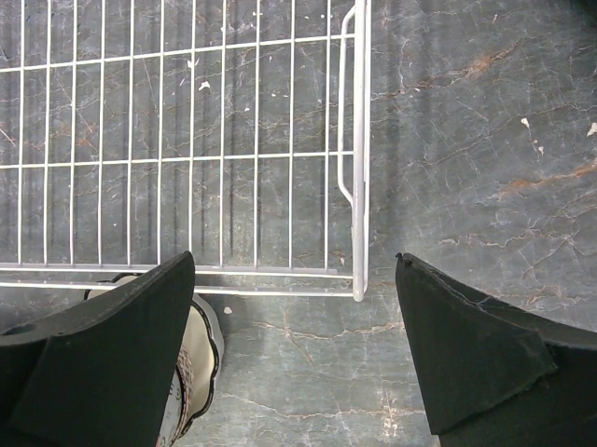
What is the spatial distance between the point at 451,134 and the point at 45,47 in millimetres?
392

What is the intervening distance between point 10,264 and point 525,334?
448mm

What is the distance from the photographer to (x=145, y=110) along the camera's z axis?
33.7 centimetres

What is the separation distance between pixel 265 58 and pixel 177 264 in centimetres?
24.6

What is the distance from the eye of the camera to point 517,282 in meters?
0.281

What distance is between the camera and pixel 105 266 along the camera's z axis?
345 mm

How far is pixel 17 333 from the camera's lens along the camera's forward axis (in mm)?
72

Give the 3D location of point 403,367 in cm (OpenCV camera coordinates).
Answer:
(8.6, 11.7, 29.7)

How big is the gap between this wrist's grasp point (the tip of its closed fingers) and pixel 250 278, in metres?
0.179

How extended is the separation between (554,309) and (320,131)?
231mm

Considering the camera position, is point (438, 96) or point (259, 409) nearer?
point (438, 96)

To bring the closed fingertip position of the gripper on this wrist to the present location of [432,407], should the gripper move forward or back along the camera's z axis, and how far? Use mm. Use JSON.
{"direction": "back", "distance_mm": 40}

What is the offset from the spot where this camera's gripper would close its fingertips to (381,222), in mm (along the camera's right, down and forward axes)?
(70, -19, 150)

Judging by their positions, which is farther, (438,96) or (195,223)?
(195,223)

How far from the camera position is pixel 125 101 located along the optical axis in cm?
34.1

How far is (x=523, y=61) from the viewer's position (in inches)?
10.99

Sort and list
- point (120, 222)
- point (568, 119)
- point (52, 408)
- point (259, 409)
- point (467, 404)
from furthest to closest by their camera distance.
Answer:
point (120, 222)
point (259, 409)
point (568, 119)
point (467, 404)
point (52, 408)

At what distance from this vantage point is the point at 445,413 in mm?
100

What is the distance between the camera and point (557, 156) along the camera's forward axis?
275 mm

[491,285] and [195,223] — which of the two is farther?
[195,223]

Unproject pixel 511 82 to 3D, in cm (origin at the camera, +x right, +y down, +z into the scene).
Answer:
(16.6, -11.1, 28.1)

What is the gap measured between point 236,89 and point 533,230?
0.885 feet

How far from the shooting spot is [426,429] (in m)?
0.294

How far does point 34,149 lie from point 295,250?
0.282m

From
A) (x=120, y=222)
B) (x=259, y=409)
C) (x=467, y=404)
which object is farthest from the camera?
(x=120, y=222)

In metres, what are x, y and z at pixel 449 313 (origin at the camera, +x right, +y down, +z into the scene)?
(0.041, 0.024, 0.097)

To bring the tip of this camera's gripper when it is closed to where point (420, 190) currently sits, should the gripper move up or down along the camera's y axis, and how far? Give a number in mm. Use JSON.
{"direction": "up", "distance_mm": 45}
